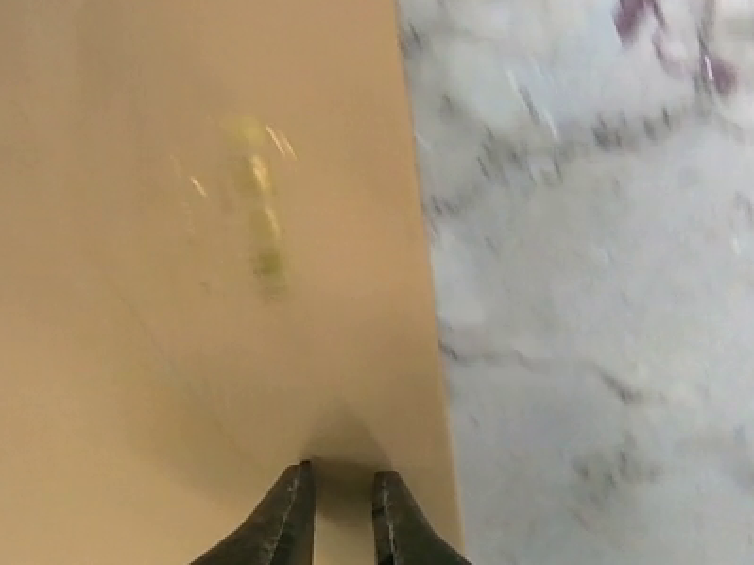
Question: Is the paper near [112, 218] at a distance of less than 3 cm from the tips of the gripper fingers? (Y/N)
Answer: N.

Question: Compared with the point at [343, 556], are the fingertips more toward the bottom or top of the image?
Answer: Top.

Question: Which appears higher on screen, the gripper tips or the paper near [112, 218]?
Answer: The paper near [112, 218].

